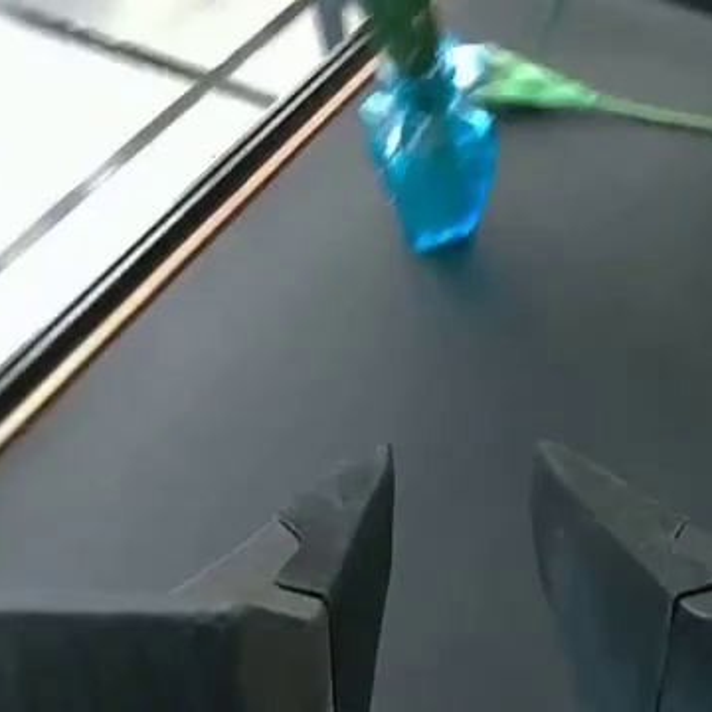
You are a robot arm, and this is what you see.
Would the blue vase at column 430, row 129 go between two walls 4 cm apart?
Nope.
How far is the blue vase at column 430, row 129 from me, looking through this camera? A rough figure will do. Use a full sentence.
In this image, the depth of the blue vase at column 430, row 129 is roughly 36 cm.
